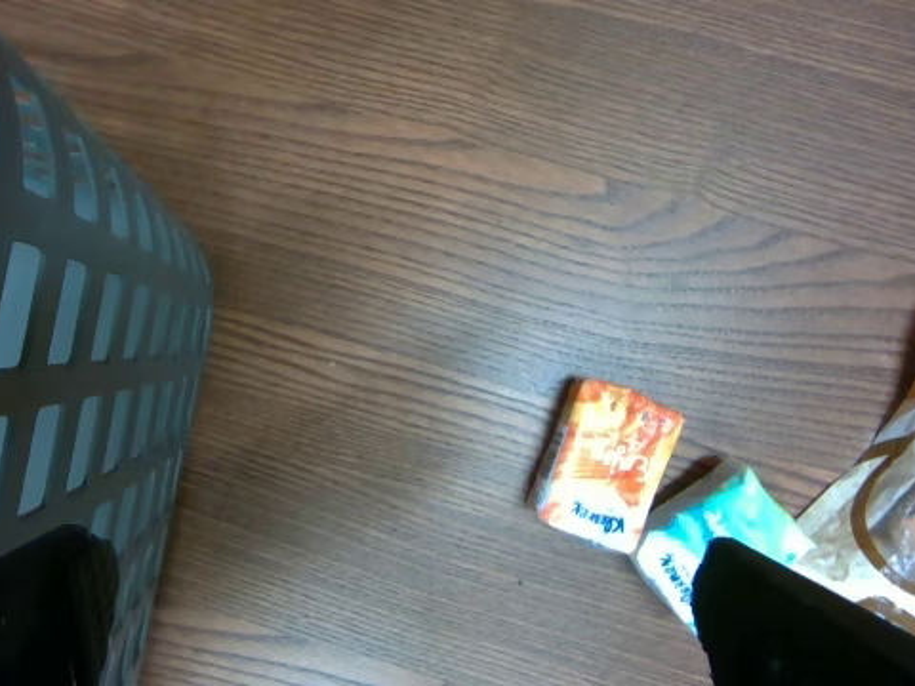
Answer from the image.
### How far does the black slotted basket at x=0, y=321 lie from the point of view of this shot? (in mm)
121 mm

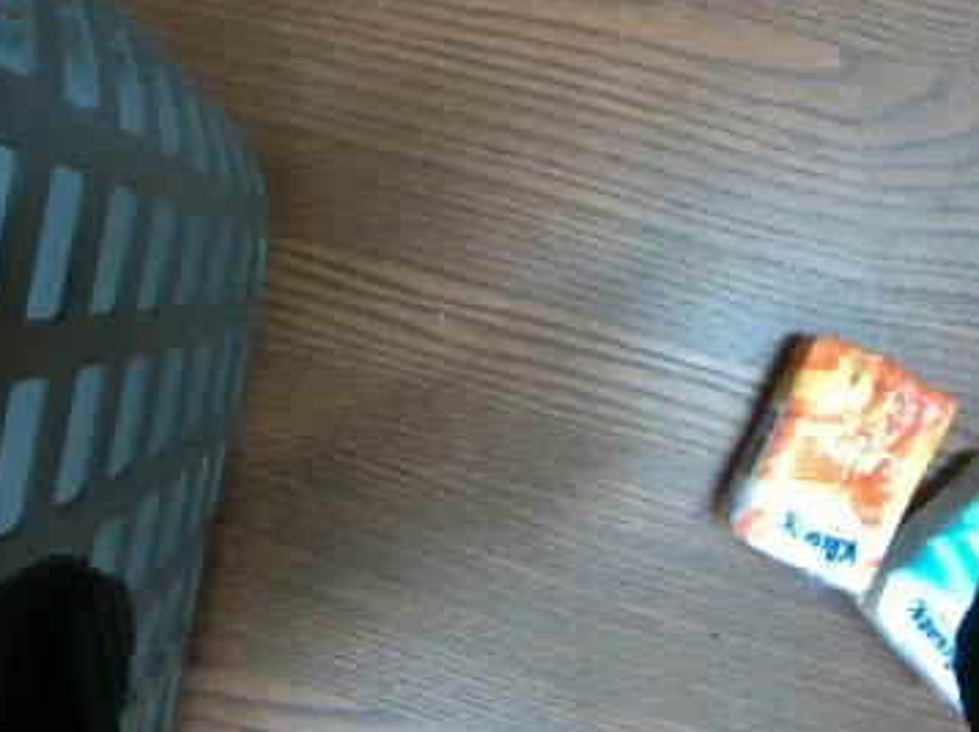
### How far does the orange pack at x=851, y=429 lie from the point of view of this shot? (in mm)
303 mm

